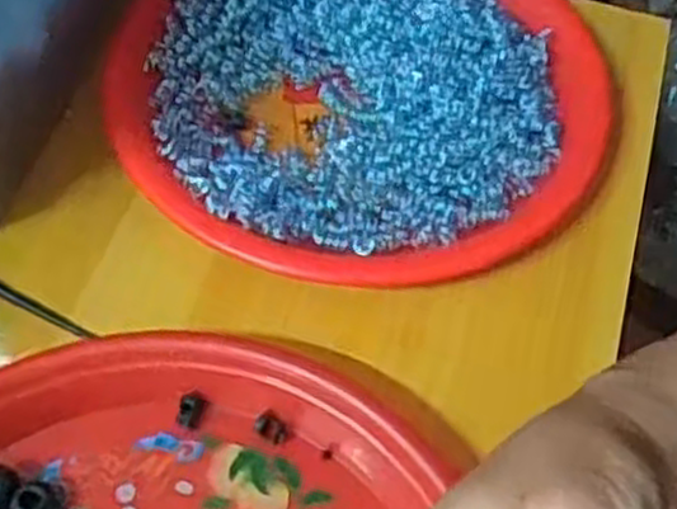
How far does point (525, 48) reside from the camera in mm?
462

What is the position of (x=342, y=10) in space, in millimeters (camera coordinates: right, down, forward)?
(2, -119, 467)

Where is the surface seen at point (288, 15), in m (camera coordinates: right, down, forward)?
(-0.024, -0.117, 0.469)

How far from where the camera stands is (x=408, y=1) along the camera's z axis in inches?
18.33

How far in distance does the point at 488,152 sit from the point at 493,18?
0.254ft

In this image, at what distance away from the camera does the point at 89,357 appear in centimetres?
35.9

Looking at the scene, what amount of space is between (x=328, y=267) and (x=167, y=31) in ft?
0.517

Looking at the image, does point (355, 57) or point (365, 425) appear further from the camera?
point (355, 57)

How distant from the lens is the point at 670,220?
981 mm

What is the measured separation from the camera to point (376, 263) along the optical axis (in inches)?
15.58

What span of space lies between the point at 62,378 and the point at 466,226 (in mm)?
175

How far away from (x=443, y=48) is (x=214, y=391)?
0.631ft

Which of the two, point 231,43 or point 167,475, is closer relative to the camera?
point 167,475

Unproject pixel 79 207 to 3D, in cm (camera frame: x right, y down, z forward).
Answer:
(-11.6, -2.1, 43.6)

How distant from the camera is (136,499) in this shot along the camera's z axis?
35.4 centimetres

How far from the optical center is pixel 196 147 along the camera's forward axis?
431 millimetres

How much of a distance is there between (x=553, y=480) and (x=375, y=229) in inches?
7.62

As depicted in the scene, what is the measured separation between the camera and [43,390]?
14.13 inches

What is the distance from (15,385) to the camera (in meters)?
0.355

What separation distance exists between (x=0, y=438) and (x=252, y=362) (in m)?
0.094
